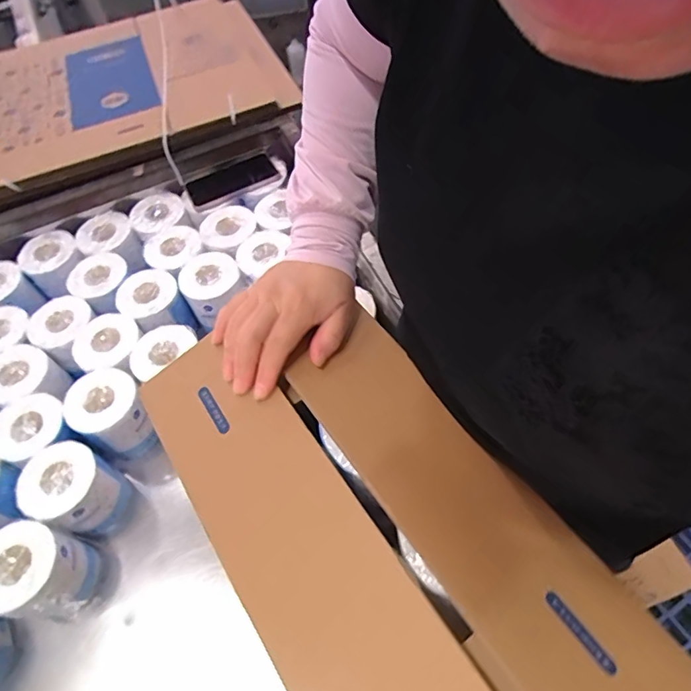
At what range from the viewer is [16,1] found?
2.095m

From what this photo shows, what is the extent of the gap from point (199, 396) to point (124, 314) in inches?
17.25

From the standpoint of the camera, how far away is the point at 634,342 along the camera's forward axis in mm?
183

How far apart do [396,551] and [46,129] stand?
1.085m

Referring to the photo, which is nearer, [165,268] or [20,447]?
[20,447]

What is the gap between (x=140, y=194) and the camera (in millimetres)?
922

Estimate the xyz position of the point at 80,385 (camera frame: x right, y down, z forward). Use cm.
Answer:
(-37.7, 5.7, 69.4)

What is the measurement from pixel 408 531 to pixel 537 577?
83mm

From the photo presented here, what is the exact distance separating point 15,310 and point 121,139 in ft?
1.208

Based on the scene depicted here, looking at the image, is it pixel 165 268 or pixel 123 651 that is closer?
pixel 123 651

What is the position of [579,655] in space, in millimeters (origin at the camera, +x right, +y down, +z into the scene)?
(132, 175, 275)

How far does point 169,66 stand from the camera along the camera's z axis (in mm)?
1030

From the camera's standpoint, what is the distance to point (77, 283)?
2.696ft

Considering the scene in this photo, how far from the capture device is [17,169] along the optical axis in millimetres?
876

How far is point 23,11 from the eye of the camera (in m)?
2.050

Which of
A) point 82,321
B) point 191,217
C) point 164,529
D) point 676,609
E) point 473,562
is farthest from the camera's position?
point 676,609

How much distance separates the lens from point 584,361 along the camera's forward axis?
202 millimetres

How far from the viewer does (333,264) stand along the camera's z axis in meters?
0.416

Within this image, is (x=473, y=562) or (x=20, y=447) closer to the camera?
(x=473, y=562)

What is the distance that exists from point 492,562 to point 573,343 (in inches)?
6.81

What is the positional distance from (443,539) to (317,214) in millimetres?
273

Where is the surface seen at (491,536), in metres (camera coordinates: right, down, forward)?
(0.095, 0.125, 0.319)

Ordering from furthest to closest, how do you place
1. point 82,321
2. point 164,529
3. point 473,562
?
point 82,321
point 164,529
point 473,562
